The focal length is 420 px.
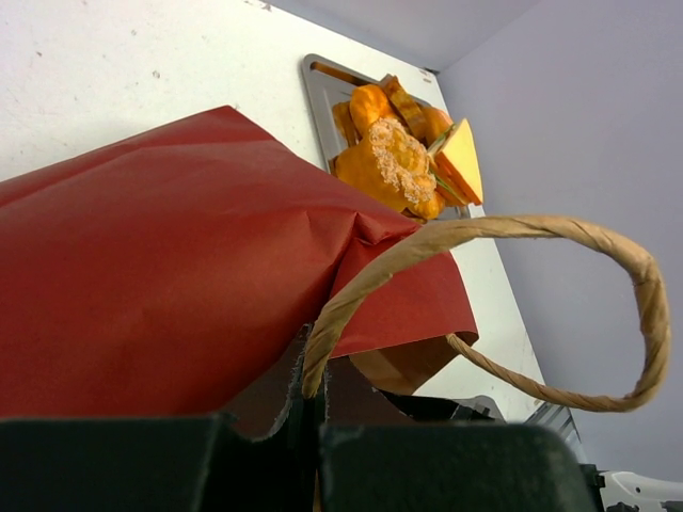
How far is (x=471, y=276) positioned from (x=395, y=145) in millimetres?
306

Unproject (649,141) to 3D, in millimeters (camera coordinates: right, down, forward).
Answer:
(506, -199, 691)

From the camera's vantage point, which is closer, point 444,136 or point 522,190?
point 444,136

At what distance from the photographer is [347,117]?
2.002 ft

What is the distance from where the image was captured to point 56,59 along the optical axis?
35.0 centimetres

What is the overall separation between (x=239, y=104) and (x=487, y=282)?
523 millimetres

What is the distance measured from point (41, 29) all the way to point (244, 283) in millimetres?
354

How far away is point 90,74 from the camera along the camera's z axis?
0.367 meters

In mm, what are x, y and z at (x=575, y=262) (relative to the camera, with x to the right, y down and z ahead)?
(430, 7, 782)

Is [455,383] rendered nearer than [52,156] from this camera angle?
No

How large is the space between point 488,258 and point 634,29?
0.454m

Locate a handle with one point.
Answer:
[480, 228]

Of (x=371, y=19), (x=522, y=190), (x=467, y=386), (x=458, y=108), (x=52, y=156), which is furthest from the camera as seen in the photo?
(x=458, y=108)

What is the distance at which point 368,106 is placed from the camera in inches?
23.72

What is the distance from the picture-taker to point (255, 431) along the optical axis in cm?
6.6

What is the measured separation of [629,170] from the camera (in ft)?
2.344

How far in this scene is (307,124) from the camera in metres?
0.552

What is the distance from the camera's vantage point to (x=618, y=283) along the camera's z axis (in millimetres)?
738
